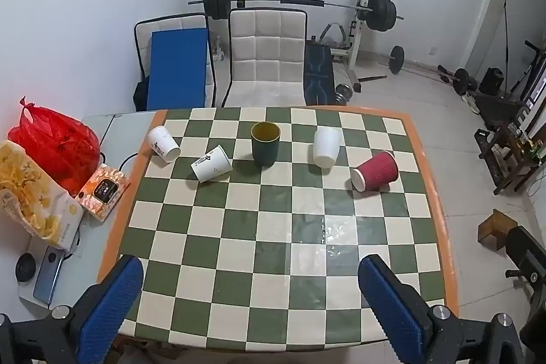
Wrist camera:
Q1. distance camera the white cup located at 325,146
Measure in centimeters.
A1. The depth of the white cup located at 325,146 is 67.0 centimeters.

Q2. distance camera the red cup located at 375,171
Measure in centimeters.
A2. The depth of the red cup located at 375,171 is 62.5 centimeters.

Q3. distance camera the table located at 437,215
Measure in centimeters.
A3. The depth of the table located at 437,215 is 60.8 centimeters.

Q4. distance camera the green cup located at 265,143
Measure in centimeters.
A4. The depth of the green cup located at 265,143 is 63.3 centimeters.

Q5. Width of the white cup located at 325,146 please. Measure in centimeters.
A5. The width of the white cup located at 325,146 is 7.2 centimeters.

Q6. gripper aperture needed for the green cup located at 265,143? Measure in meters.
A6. Measured across, the green cup located at 265,143 comes to 0.067 meters.

